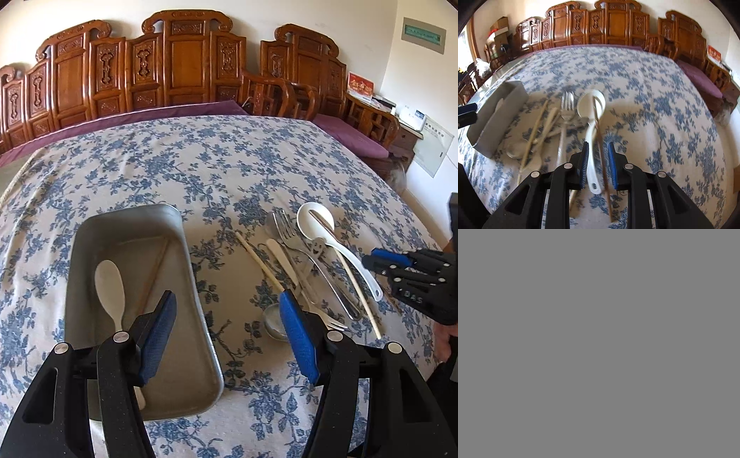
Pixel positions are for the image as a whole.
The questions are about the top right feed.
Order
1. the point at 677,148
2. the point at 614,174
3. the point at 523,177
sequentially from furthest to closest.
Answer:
the point at 677,148 > the point at 523,177 > the point at 614,174

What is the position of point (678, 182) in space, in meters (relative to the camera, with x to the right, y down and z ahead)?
(0.125, 0.100, 0.113)

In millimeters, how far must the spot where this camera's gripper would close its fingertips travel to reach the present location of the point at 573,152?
51

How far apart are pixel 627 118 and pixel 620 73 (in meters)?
0.177

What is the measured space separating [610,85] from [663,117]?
15.0cm

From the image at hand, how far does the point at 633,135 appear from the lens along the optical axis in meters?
0.174

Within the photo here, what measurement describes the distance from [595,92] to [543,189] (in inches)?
7.08

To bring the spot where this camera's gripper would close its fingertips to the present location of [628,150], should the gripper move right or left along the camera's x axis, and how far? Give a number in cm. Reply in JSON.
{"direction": "right", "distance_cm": 4.6}

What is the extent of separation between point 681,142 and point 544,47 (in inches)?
67.83

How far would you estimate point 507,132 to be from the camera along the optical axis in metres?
0.181

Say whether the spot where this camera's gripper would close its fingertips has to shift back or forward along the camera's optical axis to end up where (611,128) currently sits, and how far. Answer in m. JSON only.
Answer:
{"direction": "forward", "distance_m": 0.055}

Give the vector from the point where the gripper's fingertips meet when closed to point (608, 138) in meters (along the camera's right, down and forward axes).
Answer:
(0.015, -0.005, 0.043)

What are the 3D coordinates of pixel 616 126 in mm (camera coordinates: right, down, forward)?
(31, 14, 186)

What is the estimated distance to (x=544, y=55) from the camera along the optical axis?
0.520 metres

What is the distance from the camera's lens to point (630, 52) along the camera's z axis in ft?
1.551

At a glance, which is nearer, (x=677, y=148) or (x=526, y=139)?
(x=677, y=148)

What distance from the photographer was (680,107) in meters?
0.215

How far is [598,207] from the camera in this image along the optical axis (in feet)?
0.348

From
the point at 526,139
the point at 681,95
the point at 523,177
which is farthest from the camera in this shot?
the point at 681,95

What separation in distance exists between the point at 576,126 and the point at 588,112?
0.034m

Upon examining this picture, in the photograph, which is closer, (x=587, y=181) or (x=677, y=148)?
(x=587, y=181)

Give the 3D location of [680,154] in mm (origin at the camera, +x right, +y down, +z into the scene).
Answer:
(144, 63, 142)

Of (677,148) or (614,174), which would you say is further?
(677,148)

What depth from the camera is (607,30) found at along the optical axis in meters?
0.908

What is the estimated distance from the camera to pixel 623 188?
0.213 ft

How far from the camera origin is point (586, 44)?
106.8cm

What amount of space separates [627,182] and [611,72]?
0.311 metres
